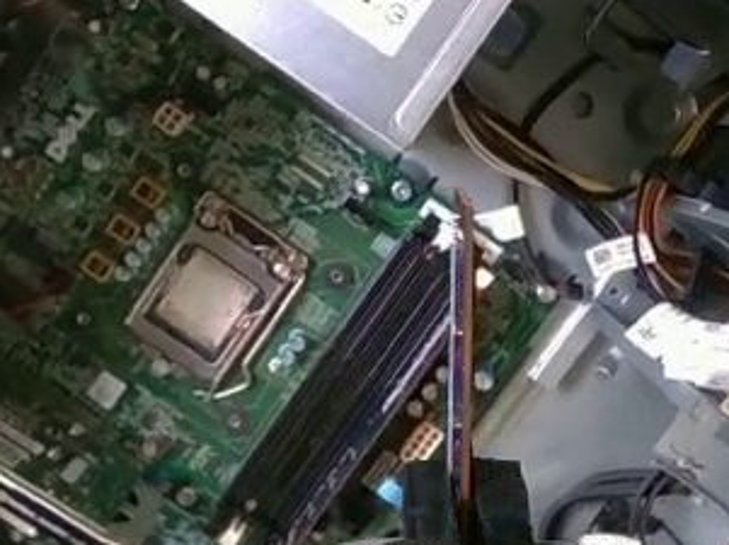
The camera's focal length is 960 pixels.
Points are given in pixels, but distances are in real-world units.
From the spot at <609, 136> to the spot at <391, 61> it is 17.8cm.
Relative to the camera, the spot at <178, 393> sits at a depth of 40.2cm.
The spot at <37, 163> sits deeper in the scene than the spot at <391, 61>, by 15.0cm.
Straight-line distance, the spot at <27, 536> to the spot at <146, 211>: 14.7cm.
Seen from the camera, the spot at <383, 345> lies at a depth of 39.0cm.
The distance between the lens and the spot at <27, 536> is 40.9cm.
Seen from the camera, the spot at <609, 136> lies at a depth of 39.0cm.
